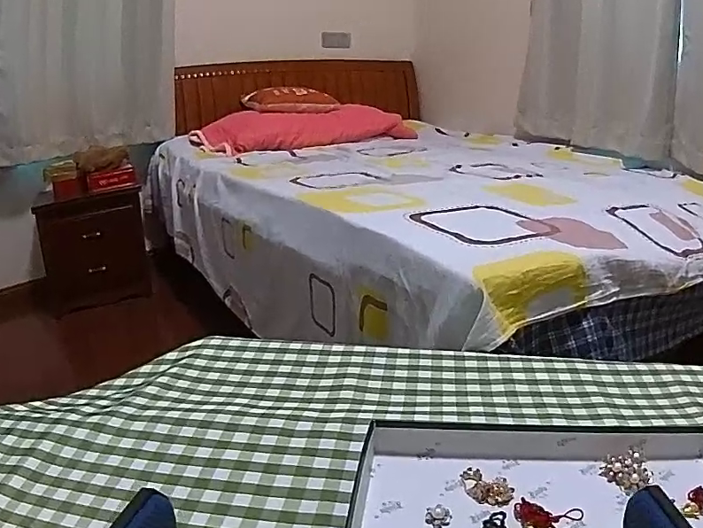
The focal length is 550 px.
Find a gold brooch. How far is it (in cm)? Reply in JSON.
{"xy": [483, 485], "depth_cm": 45.7}
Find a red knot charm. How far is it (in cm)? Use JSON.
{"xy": [541, 515], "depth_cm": 41.8}
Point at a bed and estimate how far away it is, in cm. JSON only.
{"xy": [446, 231], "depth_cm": 90.8}
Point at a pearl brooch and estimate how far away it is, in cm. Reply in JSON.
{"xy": [628, 468], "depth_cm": 45.8}
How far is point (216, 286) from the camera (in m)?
1.673
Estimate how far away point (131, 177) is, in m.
1.984
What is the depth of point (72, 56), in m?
1.792
